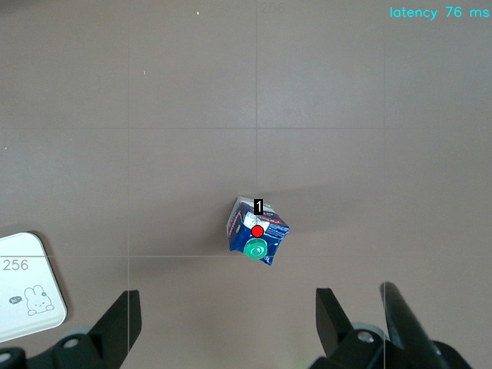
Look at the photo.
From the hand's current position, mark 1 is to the right.
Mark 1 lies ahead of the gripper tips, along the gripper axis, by 10.4 in.
